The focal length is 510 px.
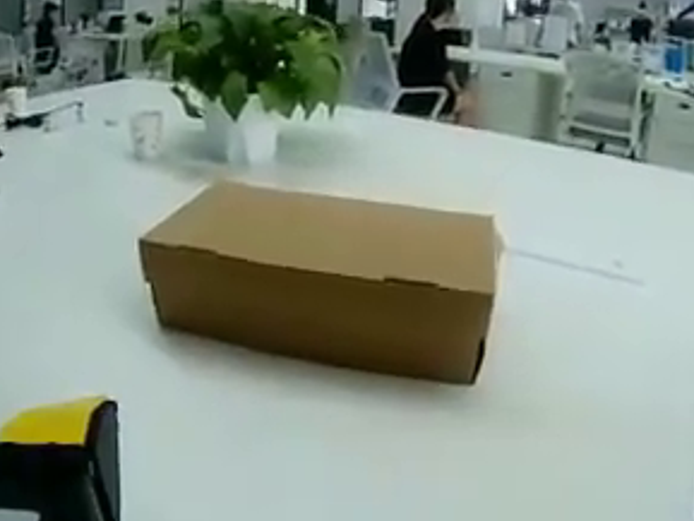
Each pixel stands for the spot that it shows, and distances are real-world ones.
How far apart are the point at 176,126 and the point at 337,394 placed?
0.970 metres

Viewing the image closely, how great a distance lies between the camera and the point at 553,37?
4.918 meters

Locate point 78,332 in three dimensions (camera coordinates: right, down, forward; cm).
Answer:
(-26.0, 7.7, 43.9)

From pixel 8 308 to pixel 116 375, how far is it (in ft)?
0.597

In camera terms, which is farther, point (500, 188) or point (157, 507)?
point (500, 188)

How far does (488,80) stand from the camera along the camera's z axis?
312.5cm

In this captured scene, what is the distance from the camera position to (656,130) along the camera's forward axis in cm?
258.8

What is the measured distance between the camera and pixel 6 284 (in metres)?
0.493

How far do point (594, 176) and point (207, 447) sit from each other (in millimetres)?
865

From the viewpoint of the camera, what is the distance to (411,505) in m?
0.297

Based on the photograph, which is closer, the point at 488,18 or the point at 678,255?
the point at 678,255

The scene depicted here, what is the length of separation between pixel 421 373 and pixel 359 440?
0.285ft

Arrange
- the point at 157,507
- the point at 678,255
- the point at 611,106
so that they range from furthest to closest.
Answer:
the point at 611,106, the point at 678,255, the point at 157,507

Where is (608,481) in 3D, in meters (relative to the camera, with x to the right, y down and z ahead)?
(0.175, 0.162, 0.297)

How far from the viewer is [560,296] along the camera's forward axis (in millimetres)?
522

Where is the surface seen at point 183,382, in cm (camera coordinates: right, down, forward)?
(-13.5, 10.3, 39.6)

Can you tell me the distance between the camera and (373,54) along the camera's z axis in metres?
3.059

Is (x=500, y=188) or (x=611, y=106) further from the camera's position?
(x=611, y=106)

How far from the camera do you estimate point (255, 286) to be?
407 mm

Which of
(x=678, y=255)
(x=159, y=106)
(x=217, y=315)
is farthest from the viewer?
(x=159, y=106)

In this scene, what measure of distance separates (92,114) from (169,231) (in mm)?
1083

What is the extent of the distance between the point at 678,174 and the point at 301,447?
103.0 cm

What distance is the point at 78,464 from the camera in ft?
0.274
